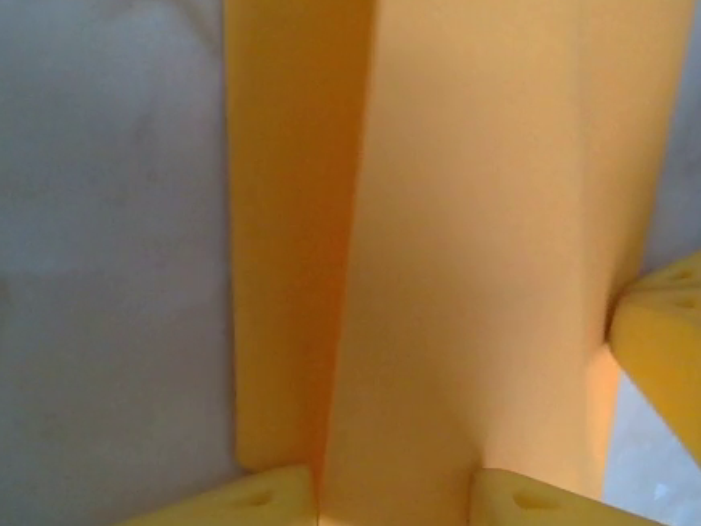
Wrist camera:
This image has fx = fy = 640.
Estimate how far from the lens the point at (49, 82) is. In centimetres, please. Tell me briefly. About 6.5 centimeters from the camera.
Estimate how far from the lens the point at (513, 417) is. In centimetres, please. Tell me briefly. About 11.9 centimeters from the camera.
Estimate how far from the lens the point at (377, 108) is. In centimetres, please. Tell me briefly. About 8.4 centimeters from the camera.
Estimate how far from the lens the point at (140, 226) is. In centimetres, please. Tell me briefly. About 7.4 centimeters from the camera.
Estimate how far from the lens the point at (187, 31) is. In centimetres, please. Tell me briefly. About 7.1 centimeters from the camera.
Estimate how far from the lens the point at (608, 18) is. In centimetres, please. Tell me briefly. About 10.8 centimeters from the camera.
Please tell me the depth of the point at (184, 327) as seen from the camera. In centimetres, please. Answer in a sentence. It's about 8.0 centimeters away.
For the log: distance between the point at (377, 108) and the point at (140, 226)? In centimetres, please. Answer in a sentence. It's about 3.4 centimeters.
